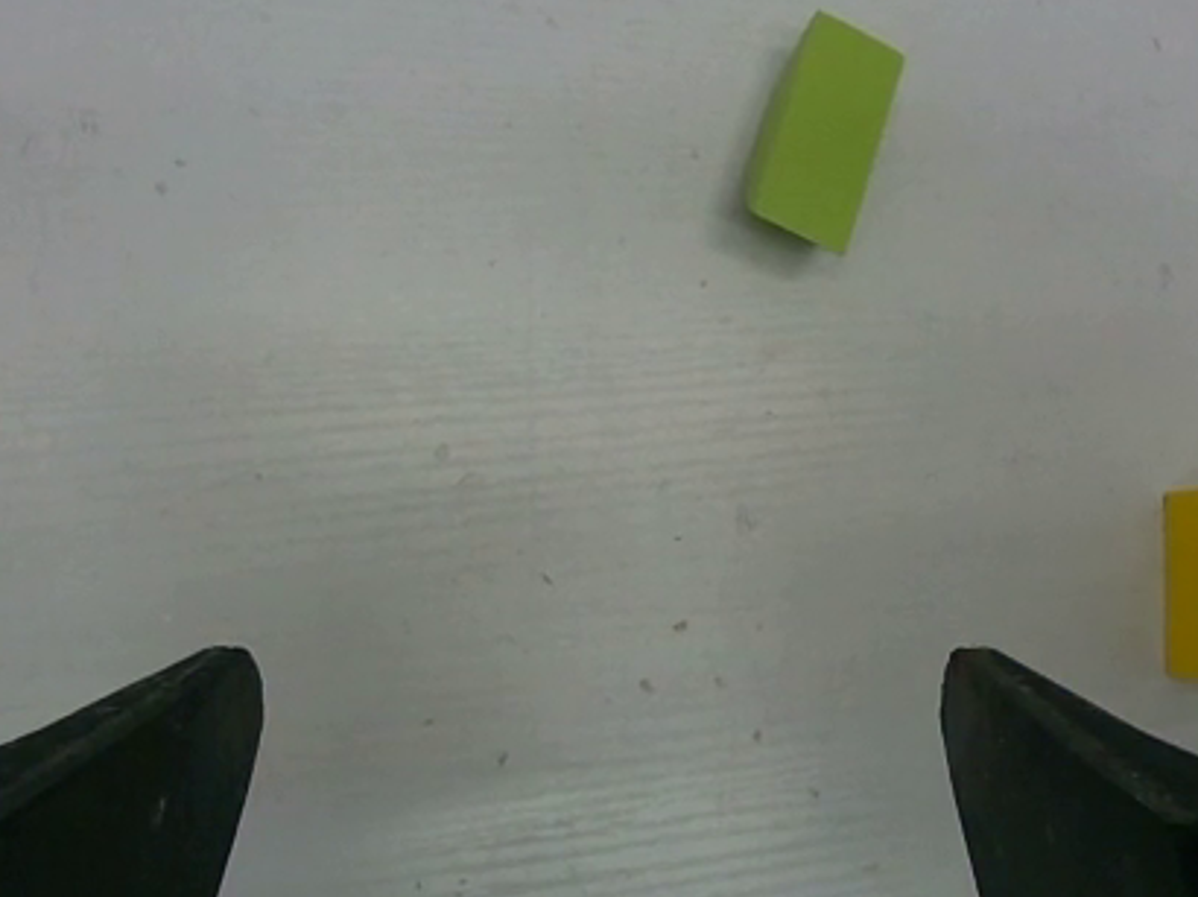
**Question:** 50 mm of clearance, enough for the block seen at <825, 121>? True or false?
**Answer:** true

